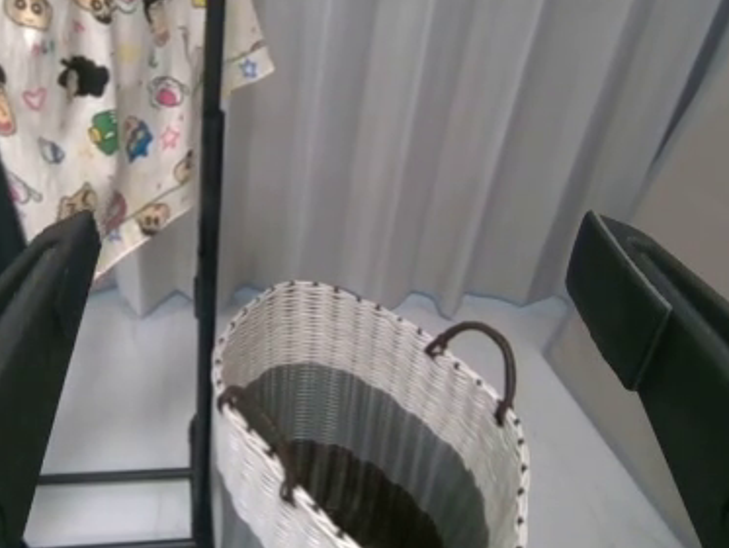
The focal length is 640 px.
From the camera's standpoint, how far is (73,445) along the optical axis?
1.15m

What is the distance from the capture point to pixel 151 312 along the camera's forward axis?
57.95 inches

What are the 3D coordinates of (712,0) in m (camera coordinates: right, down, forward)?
(0.728, -0.576, 1.386)

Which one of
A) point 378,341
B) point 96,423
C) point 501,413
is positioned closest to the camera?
point 501,413

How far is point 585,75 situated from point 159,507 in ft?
4.02

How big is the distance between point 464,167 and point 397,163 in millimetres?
161

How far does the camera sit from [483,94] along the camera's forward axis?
53.35 inches

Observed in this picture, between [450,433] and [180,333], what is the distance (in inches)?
29.27

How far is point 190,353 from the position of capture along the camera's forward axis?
4.603ft

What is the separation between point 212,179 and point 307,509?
0.38m

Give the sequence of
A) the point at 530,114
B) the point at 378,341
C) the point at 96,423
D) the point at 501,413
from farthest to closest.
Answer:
the point at 530,114 > the point at 96,423 > the point at 378,341 > the point at 501,413

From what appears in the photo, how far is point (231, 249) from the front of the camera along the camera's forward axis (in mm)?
1499

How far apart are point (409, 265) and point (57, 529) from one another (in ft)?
3.24

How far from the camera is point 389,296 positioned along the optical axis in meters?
1.66

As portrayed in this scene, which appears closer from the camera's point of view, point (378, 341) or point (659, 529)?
point (378, 341)

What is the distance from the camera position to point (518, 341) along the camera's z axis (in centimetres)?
164.7

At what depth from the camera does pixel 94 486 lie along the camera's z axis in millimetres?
1088

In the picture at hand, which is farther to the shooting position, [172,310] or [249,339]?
[172,310]

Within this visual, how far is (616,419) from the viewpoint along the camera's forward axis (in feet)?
4.73

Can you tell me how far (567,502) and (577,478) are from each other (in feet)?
0.23

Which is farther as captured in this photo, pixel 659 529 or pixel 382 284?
pixel 382 284

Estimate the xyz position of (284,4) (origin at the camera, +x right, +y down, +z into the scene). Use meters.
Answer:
(-0.154, -0.517, 1.182)

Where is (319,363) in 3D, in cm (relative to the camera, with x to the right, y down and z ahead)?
(-7.6, 14.6, 104.5)
